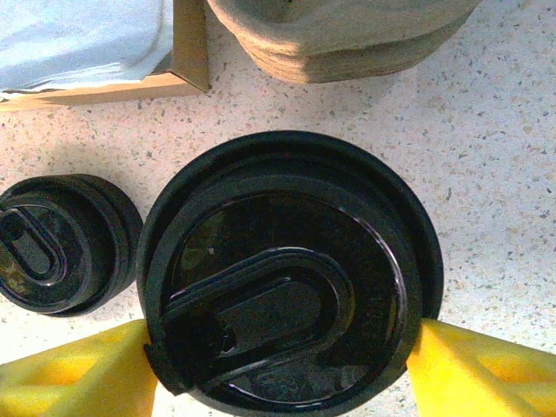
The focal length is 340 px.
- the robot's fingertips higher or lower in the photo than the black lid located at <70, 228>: lower
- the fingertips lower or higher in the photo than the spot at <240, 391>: higher
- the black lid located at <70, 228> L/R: left
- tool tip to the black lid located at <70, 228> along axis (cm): 10
